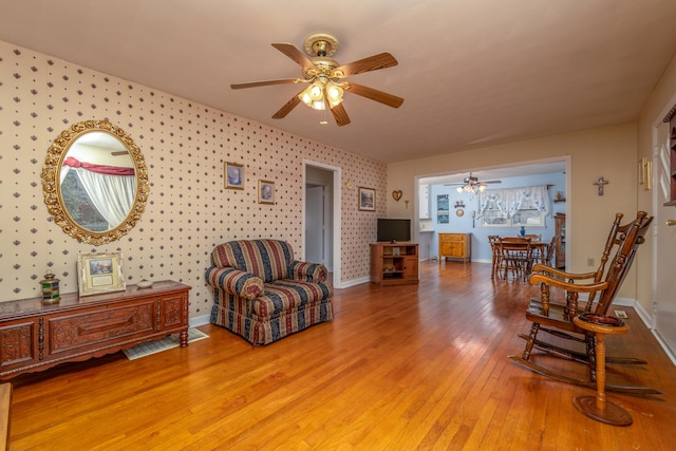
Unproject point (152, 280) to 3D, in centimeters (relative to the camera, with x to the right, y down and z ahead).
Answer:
(-185, 55, 292)

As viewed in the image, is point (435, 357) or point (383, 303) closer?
point (435, 357)

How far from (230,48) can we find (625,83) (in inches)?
142

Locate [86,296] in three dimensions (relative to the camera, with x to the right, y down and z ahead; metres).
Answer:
(-2.00, 0.56, 2.33)

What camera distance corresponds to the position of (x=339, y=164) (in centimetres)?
514

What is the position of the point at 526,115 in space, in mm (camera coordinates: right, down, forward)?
(2300, -1340, 3576)

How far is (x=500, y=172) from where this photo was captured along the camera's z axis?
7.25 meters

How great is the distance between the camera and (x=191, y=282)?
126 inches

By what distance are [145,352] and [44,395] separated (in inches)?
26.6

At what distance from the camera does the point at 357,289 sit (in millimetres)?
5047

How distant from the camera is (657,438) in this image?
151cm

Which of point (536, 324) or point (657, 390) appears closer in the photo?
point (657, 390)

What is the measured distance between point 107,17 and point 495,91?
3215mm

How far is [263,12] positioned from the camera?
183 cm

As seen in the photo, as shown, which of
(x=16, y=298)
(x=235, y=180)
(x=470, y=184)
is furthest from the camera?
(x=470, y=184)

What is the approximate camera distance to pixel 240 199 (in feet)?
12.0

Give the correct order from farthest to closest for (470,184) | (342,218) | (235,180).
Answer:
(470,184) > (342,218) > (235,180)

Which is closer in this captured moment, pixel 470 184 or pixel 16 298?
pixel 16 298

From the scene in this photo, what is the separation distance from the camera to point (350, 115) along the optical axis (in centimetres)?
357

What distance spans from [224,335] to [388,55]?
9.30 ft

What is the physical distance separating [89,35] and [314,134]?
2.67m

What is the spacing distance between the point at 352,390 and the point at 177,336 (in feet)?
6.41

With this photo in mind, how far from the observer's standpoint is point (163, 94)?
2.99 meters
